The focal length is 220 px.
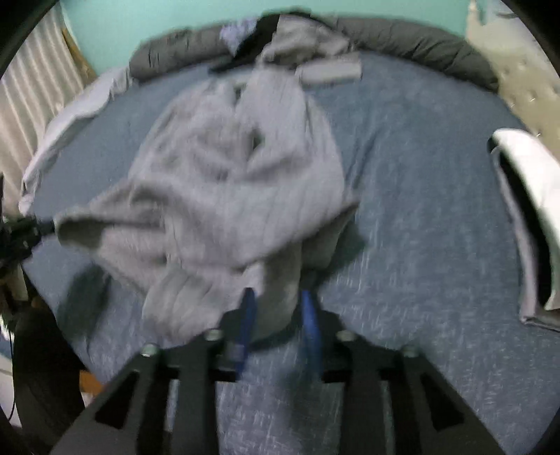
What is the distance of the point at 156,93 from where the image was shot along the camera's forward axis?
0.664 meters

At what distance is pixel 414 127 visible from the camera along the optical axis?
1.101 ft

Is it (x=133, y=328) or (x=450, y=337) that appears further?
(x=133, y=328)

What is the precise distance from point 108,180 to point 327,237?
1.791 ft

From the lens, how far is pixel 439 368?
0.147 m

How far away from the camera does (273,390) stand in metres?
0.173

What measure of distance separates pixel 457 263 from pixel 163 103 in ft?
2.979

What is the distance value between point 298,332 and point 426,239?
192 millimetres

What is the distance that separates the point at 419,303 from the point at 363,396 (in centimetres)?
19.1

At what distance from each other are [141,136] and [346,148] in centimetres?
54.6

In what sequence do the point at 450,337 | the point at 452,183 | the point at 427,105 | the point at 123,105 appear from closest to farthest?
the point at 450,337 < the point at 452,183 < the point at 427,105 < the point at 123,105

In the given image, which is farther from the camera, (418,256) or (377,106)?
(377,106)

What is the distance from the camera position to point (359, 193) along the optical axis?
0.276 m

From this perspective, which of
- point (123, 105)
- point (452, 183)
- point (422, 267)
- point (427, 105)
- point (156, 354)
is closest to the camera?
point (156, 354)

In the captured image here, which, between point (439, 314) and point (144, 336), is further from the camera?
point (144, 336)

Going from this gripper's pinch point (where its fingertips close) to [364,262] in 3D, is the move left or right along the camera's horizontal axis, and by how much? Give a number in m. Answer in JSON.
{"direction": "right", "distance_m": 0.094}

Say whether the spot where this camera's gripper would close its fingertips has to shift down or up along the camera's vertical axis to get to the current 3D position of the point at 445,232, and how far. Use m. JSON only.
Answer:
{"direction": "up", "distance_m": 0.047}

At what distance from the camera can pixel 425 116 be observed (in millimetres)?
352

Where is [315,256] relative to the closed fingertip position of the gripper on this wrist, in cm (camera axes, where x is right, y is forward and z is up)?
(3.2, 7.0, 2.1)

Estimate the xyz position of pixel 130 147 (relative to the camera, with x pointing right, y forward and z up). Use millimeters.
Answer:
(-419, 453, 257)

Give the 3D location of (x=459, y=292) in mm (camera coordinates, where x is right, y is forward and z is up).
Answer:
(210, 182, -62)

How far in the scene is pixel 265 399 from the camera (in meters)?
0.169

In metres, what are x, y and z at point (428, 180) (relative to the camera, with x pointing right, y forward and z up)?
(0.232, 0.270, 0.094)

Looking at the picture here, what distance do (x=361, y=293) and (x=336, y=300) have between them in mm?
28

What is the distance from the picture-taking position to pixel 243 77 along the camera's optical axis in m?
0.537

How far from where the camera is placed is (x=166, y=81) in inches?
28.81

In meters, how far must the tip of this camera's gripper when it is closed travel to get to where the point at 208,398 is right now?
0.085
